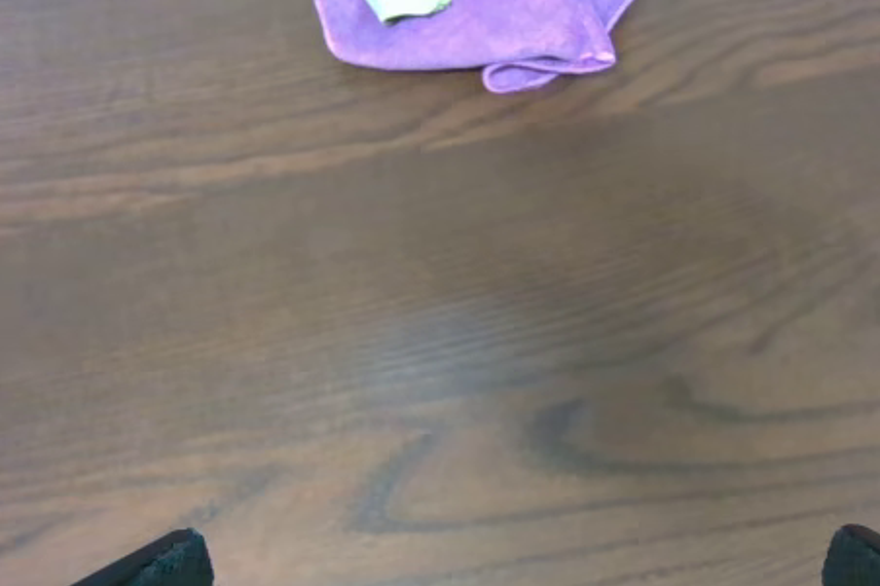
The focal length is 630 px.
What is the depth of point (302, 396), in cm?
33.4
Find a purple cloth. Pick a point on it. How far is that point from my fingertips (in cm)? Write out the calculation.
Where the fingertips would meet: pixel (507, 576), depth ~ 9.5 cm
Purple cloth: pixel (534, 37), depth ~ 38.3 cm
Forward = object depth - fingertip depth = 38.3 - 9.5 = 28.8 cm
Right of the fingertips ~ 1.6 cm
Down from the fingertips ~ -22.2 cm
Straight-line distance = sqrt(forward**2 + right**2 + down**2) = sqrt(28.8**2 + 1.6**2 + (-22.2)**2) = 36.4 cm
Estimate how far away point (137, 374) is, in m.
0.34
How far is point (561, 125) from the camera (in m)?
0.40
